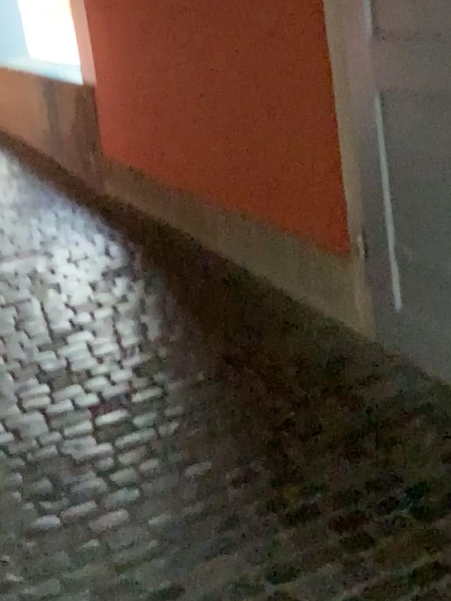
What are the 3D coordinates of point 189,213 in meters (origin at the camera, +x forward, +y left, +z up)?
(4.97, 0.17, 0.41)

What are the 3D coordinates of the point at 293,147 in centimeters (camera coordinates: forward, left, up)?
(377, -25, 55)

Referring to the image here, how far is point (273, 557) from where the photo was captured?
2.50 meters

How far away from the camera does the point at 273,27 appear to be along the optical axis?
3.69 metres

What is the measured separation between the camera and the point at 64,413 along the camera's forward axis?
11.1ft

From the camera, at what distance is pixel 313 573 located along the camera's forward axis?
2422 mm

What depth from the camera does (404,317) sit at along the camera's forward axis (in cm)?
328

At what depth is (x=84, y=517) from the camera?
2.78 m

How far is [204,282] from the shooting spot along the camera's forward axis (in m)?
4.38

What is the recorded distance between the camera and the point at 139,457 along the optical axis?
3056 millimetres

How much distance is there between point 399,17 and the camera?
9.53ft

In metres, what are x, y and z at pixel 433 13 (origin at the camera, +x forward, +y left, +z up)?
(2.75, -0.56, 0.77)
